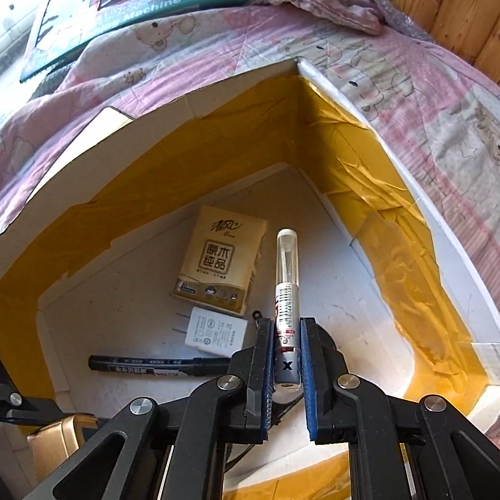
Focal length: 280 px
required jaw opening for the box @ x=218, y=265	2 inches
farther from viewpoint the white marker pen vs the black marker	The black marker
